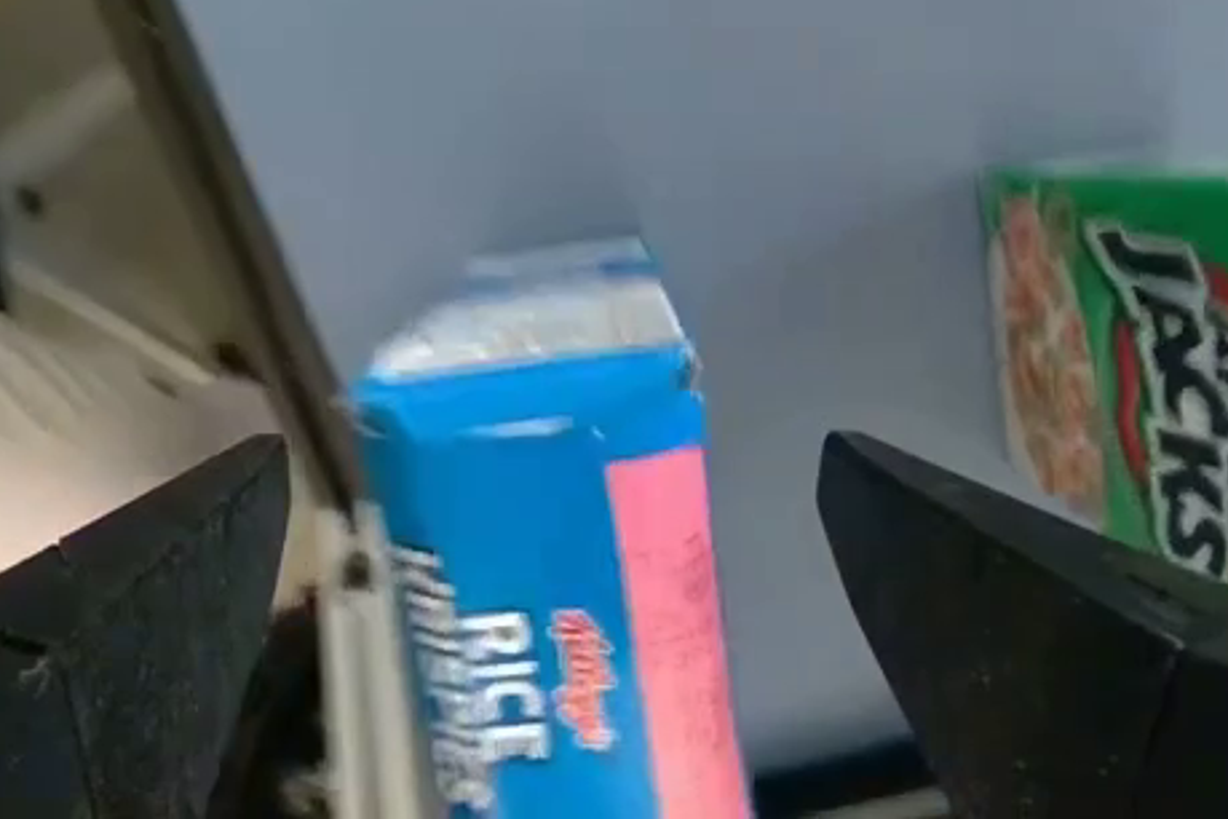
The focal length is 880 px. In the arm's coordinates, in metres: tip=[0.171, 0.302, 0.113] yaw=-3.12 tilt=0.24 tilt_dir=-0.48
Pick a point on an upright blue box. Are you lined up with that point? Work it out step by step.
Upright blue box: at (539, 536)
Where the gripper would land: (571, 489)
Offset right in the image ≈ -0.004 m
Offset up in the image ≈ -0.006 m
Image right, in the arm's axes = (cos(yaw), sin(yaw)) = (cos(-3.12), sin(-3.12)) = (-1.000, -0.022)
Image up, in the arm's axes = (-sin(yaw), cos(yaw)) = (0.022, -1.000)
Move = offset right * image right + offset up * image up = -0.004 * (-1.000, -0.022) + (-0.006) * (0.022, -1.000) = (0.004, 0.006) m
New position = tip + move = (0.171, 0.302) + (0.004, 0.006) = (0.175, 0.308) m
Distance to move = sqrt(0.004^2 + 0.006^2) = 0.007 m
Lined up (within 0.02 m)? 0.007 < 0.02, so yes
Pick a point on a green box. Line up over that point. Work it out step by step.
Green box: at (1181, 434)
Where the gripper would land: (571, 489)
Offset right in the image ≈ 0.092 m
Offset up in the image ≈ -0.004 m
Image right, in the arm's axes = (cos(yaw), sin(yaw)) = (cos(-3.12), sin(-3.12)) = (-1.000, -0.022)
Image up, in the arm's axes = (-sin(yaw), cos(yaw)) = (0.022, -1.000)
Move = offset right * image right + offset up * image up = 0.092 * (-1.000, -0.022) + (-0.004) * (0.022, -1.000) = (-0.092, 0.002) m
New position = tip + move = (0.171, 0.302) + (-0.092, 0.002) = (0.079, 0.304) m
Distance to move = sqrt((-0.092)^2 + 0.002^2) = 0.092 m
Already lined up (within 0.02 m)? 0.092 >= 0.02, so no
